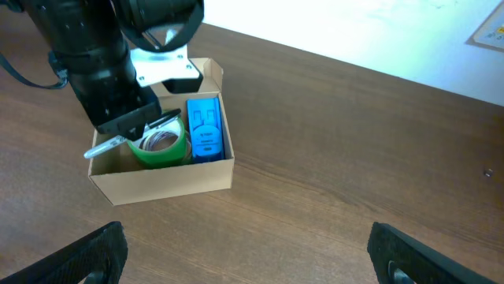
### Along the gripper's pointing direction, how far is the fingertip plane from the blue case at x=203, y=107 (metres)? Round it.
around 0.35 metres

### Fingertips: closer than 0.6 metres to the green tape roll at x=165, y=158? (yes/no)
yes

### Report the distance the box at x=128, y=184 lies ahead of the fingertips along the gripper's heading. (Unit: metres) Round it.
around 0.23 metres

### how far sideways is the blue case at x=203, y=107 from the tool tip
(Unit: metres) Round it.
left by 0.08 metres

### Do we move right or left to line up with the box at x=128, y=184?
left

